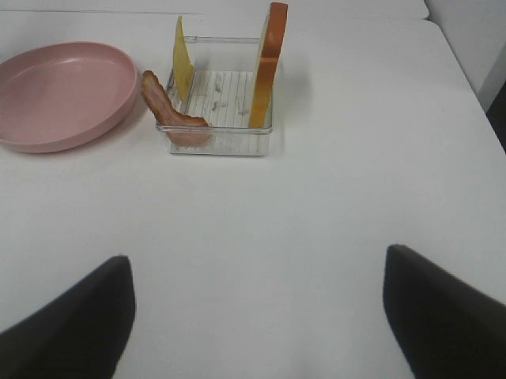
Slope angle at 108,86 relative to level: 2°
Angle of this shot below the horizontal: 52°
